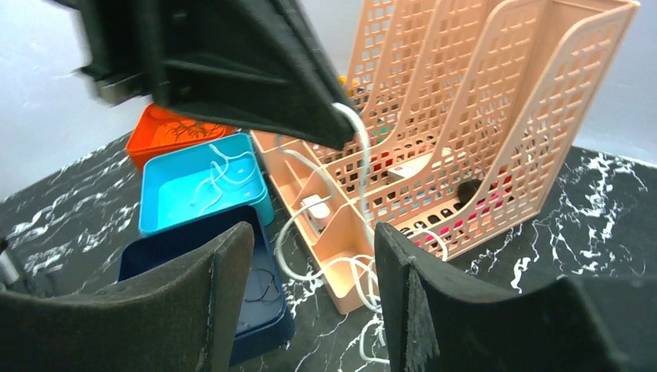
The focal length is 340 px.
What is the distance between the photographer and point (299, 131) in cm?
14.6

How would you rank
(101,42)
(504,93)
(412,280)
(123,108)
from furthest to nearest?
1. (123,108)
2. (504,93)
3. (101,42)
4. (412,280)

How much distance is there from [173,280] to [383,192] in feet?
1.18

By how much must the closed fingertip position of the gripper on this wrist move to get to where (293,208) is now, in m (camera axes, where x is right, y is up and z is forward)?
(-0.044, -0.010, 0.336)

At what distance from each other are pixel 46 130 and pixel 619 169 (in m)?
1.05

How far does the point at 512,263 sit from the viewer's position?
1.389 feet

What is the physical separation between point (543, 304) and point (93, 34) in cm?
15.5

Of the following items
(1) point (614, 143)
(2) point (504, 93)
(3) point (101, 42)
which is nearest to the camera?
(3) point (101, 42)

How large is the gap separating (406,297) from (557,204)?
502mm

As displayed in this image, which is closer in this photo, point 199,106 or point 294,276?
point 199,106

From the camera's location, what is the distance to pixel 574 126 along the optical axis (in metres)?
0.38

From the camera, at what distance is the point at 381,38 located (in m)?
0.56

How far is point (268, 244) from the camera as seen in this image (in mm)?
412

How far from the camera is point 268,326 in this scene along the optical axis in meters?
0.35

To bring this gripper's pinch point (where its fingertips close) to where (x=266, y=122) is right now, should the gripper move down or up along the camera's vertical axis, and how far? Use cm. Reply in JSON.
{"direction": "up", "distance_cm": 4.7}

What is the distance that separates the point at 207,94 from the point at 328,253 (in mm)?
335

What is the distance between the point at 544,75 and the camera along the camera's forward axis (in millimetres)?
293

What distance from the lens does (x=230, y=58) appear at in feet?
0.44

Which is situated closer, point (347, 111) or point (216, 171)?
point (347, 111)

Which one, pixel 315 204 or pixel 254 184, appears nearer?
pixel 315 204

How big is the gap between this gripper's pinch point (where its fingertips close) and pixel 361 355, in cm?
27.3

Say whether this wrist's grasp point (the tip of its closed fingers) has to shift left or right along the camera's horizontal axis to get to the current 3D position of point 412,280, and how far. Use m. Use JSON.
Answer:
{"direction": "right", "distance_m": 0.029}

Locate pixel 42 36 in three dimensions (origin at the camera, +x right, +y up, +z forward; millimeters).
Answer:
(-539, 288, 625)

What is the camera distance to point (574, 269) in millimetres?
409

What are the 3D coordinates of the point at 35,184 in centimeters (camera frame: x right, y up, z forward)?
(-58.6, 0.9, 66.2)

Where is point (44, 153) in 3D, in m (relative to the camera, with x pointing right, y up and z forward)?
(-0.596, 0.075, 0.696)

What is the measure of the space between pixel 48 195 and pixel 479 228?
0.75 meters
